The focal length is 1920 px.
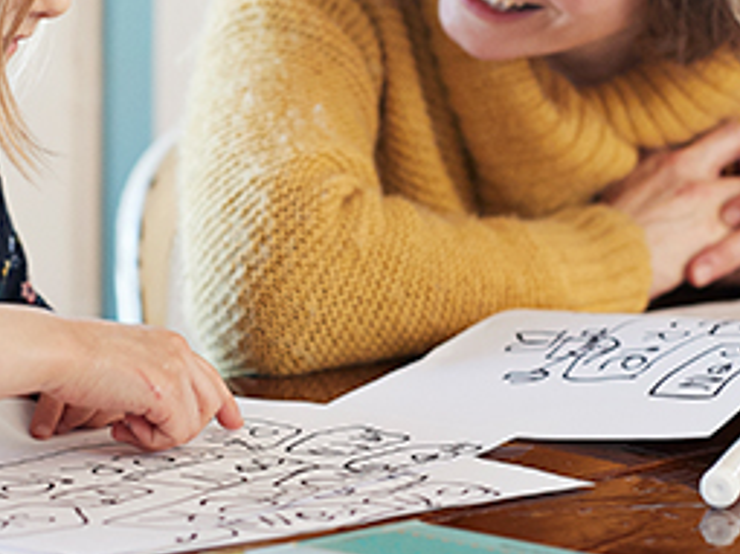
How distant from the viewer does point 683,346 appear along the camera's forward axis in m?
1.08

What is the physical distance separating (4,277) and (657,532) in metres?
0.60

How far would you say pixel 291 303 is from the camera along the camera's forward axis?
120 centimetres

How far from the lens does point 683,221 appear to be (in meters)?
1.44

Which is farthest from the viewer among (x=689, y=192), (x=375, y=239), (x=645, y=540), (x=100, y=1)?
(x=100, y=1)

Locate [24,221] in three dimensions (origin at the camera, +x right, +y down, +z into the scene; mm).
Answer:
(-452, -74, 2561)

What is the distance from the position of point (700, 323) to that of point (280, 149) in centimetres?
31

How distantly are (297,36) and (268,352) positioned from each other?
0.29m

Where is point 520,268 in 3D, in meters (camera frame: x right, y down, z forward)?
(0.10, -0.01, 1.30)

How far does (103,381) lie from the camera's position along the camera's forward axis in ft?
2.88

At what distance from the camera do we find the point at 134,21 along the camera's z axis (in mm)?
2634

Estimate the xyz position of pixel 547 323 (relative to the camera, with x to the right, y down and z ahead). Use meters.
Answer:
(0.11, 0.03, 1.20)

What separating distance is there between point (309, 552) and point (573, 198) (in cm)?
89

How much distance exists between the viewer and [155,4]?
2680mm

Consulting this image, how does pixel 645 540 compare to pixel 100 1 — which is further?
pixel 100 1

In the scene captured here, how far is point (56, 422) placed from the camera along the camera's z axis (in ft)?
3.03

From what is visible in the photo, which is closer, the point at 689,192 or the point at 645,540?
the point at 645,540

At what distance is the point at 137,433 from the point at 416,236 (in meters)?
0.40

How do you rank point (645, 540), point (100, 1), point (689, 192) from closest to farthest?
point (645, 540), point (689, 192), point (100, 1)

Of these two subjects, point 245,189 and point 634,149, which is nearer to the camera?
point 245,189

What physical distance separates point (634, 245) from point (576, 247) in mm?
51

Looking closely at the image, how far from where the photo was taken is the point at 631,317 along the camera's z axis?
3.90 feet

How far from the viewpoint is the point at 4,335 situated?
864 millimetres
